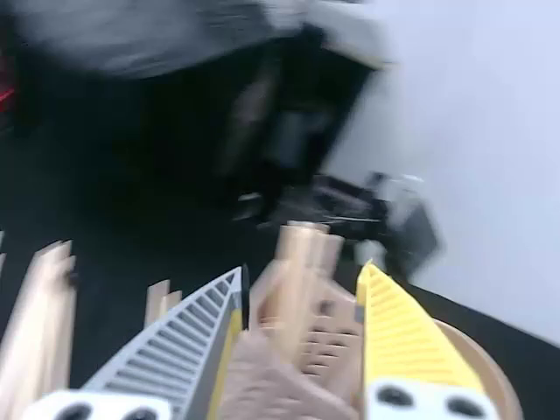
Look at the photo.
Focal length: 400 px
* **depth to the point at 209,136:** 0.611 m
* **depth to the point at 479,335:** 0.497 m
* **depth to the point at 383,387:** 0.076 m
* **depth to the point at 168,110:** 0.546 m
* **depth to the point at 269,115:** 0.636 m
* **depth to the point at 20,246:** 0.362 m
